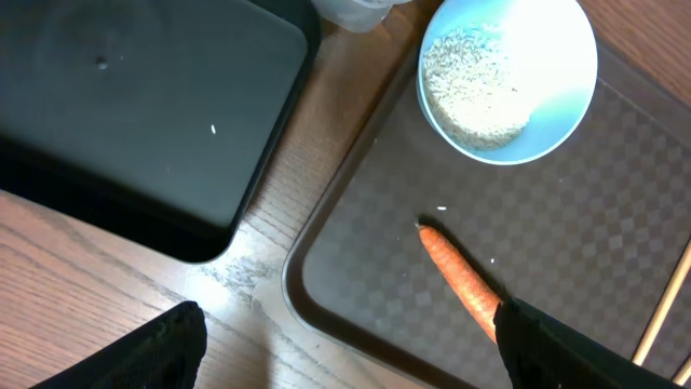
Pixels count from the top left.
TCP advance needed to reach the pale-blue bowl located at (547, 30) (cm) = 19.6
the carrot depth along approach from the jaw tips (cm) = 13.6
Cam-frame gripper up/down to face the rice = up
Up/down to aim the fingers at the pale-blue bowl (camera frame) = up
